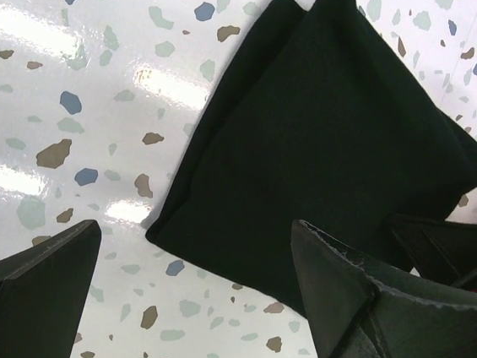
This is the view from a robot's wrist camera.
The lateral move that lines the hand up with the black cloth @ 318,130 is 10 cm right.
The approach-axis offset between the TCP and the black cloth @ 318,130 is 13 cm.
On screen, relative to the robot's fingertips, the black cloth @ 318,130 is higher.
